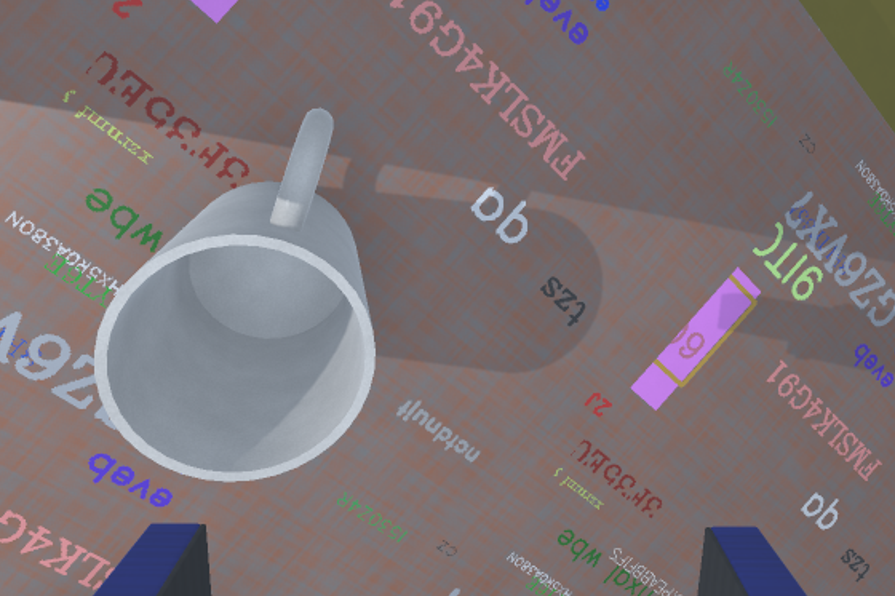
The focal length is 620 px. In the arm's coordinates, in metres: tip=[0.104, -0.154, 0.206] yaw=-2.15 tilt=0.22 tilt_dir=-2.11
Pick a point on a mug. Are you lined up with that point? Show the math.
Mug: pixel (243, 331)
Spot straight below the gripper: (370, 255)
Gap right in the image ≈ -0.057 m
Gap up in the image ≈ -0.032 m
Image right, in the arm's axes = (cos(yaw), sin(yaw)) = (cos(-2.15), sin(-2.15)) = (-0.547, -0.837)
Image up, in the arm's axes = (-sin(yaw), cos(yaw)) = (0.837, -0.547)
Move = gap right × image right + gap up × image up = -0.057 × (-0.547, -0.837) + (-0.032) × (0.837, -0.547) = (0.004, 0.065) m
Target = tip + move = (0.104, -0.154) + (0.004, 0.065) = (0.108, -0.089) m
Distance to move = √(0.004² + 0.065²) = 0.065 m
Lined up (within 0.02 m)? 0.065 ≥ 0.02, so no
